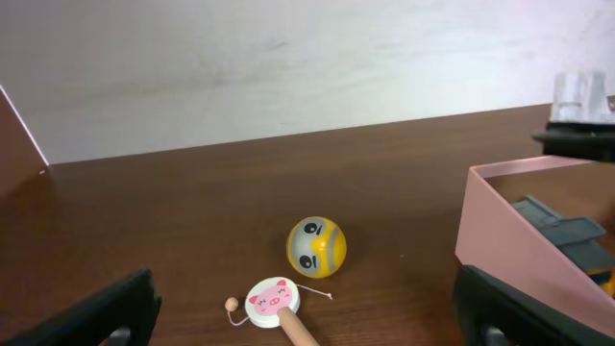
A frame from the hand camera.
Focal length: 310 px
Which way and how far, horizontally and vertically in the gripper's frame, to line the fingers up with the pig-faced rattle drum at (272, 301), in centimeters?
Left 3.3 centimeters and down 15.5 centimeters
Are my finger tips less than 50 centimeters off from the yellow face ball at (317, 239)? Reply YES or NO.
YES
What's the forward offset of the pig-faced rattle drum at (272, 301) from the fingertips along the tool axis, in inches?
About 5.2 inches
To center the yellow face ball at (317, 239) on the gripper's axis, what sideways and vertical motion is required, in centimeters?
Right 0.8 centimeters and down 10.5 centimeters
